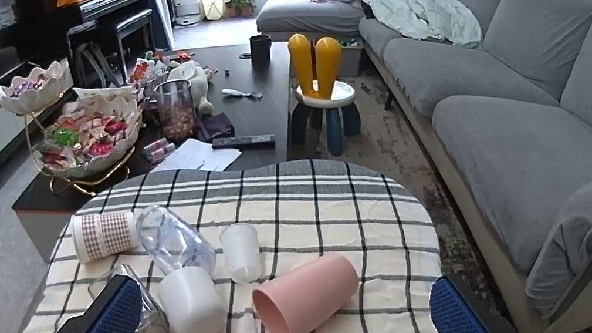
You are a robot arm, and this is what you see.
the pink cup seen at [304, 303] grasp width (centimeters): 6.8
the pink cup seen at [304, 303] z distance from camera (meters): 0.348
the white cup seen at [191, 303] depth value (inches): 14.0
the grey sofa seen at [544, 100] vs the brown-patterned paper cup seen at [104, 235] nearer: brown-patterned paper cup
